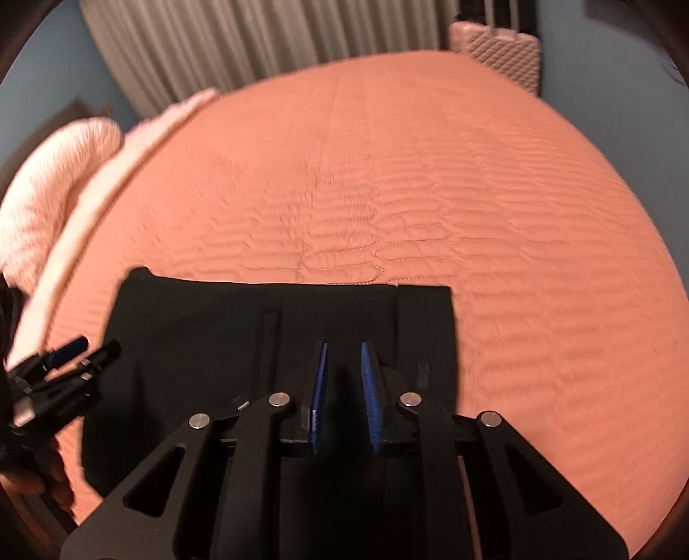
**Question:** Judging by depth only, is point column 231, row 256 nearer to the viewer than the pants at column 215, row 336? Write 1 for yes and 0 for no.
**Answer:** 0

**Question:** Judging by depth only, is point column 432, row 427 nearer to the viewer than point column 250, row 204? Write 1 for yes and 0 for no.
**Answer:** 1

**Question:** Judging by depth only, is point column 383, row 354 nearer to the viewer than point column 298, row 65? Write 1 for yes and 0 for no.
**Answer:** 1

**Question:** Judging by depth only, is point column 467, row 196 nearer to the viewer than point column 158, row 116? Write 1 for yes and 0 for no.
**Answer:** 1

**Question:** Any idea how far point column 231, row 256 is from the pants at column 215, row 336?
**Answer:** 85 mm

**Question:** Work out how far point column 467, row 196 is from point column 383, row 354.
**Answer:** 169 mm

